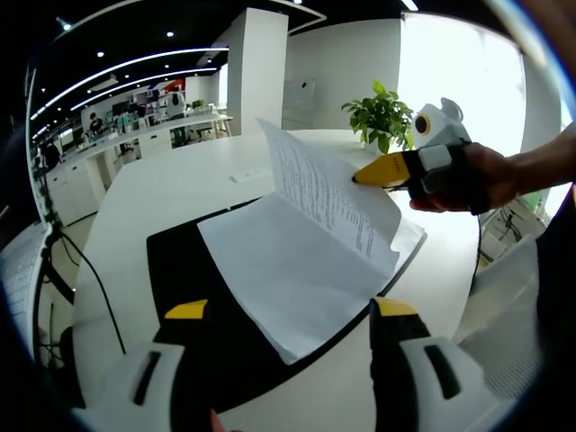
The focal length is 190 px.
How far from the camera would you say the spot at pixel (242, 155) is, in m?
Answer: 0.681 metres
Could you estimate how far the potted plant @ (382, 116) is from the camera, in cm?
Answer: 70.7 centimetres
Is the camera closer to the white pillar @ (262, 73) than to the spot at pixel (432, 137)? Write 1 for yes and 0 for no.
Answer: 0
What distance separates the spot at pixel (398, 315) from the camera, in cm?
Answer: 7.7 centimetres
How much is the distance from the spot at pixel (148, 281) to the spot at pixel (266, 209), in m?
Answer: 0.258 metres
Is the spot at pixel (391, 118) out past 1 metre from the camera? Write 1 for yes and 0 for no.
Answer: 0
